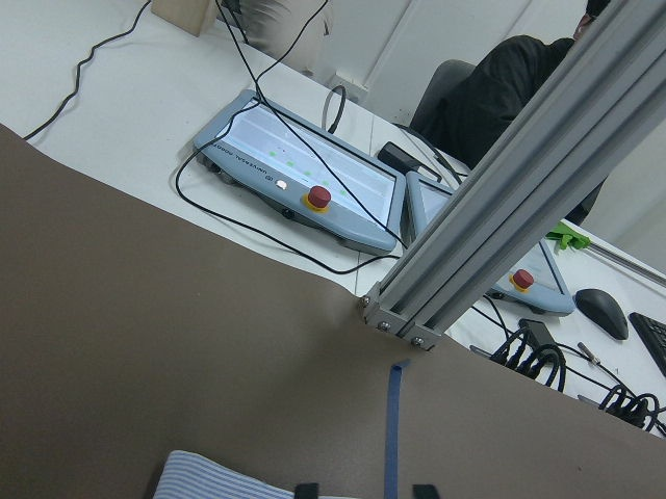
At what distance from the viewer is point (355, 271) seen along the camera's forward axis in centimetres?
62.6

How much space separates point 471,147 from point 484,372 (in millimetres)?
807

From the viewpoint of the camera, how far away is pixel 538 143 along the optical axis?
29.5 centimetres

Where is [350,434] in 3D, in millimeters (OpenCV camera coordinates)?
(11, 121, 321)

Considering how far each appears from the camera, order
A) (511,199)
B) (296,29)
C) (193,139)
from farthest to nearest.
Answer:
(296,29), (193,139), (511,199)

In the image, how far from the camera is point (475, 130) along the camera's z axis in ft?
3.679

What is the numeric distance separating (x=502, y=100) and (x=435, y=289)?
853 mm

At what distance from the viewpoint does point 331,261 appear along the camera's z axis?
2.028 feet

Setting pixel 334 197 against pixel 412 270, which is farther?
pixel 334 197

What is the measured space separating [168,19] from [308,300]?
71.9 centimetres

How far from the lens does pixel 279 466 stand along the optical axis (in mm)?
283

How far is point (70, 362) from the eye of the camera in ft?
0.882

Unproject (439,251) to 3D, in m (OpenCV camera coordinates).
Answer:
(0.076, -0.001, 0.349)

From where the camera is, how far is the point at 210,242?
385 mm

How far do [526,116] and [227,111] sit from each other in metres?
0.489

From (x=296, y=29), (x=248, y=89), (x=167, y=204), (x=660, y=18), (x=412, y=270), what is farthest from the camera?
(x=296, y=29)

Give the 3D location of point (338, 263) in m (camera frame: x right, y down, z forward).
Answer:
(0.007, 0.014, 0.621)

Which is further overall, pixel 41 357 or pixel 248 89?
pixel 248 89

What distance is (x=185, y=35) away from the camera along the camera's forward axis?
87.5cm

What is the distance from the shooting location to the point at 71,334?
0.281m

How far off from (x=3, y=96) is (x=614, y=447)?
2.418ft

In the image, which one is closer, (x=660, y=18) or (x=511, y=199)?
(x=660, y=18)

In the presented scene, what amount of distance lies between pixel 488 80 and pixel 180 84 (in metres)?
0.706
